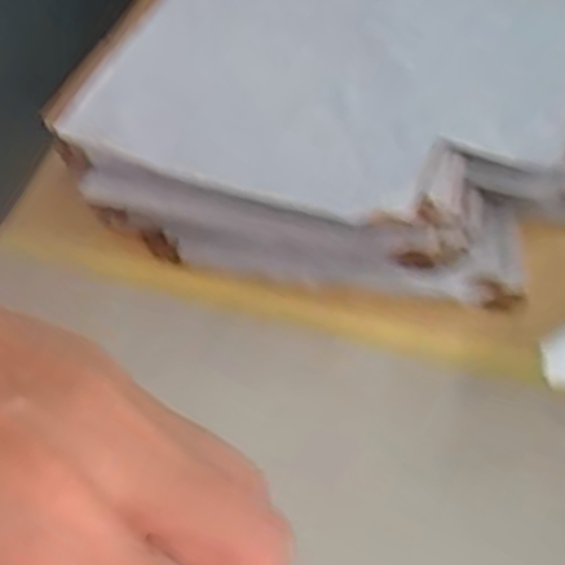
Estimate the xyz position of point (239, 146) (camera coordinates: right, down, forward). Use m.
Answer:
(-0.017, -0.051, 0.339)

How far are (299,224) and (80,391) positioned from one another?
14.9cm

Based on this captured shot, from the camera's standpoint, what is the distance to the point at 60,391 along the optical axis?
0.594 feet

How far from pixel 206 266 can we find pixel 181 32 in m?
0.101

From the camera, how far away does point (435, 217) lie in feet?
1.065

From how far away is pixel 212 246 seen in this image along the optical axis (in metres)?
0.354

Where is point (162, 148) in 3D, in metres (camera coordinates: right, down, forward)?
(-0.045, -0.050, 0.334)

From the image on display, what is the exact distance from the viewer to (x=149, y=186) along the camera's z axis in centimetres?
32.8

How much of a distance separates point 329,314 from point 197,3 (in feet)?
0.488

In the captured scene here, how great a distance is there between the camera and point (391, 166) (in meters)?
0.336

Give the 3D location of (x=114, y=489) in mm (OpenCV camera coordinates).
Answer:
(-34, 42, 178)

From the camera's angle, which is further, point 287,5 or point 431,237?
point 287,5

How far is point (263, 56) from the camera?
371 millimetres

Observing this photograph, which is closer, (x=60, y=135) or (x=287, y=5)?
(x=60, y=135)

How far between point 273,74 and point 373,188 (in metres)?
0.069

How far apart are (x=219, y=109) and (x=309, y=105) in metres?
0.036

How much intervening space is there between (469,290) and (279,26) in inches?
5.37

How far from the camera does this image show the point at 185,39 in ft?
1.224

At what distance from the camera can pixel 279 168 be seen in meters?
0.336

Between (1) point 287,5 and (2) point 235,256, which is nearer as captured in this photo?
(2) point 235,256

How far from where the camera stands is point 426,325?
346 mm
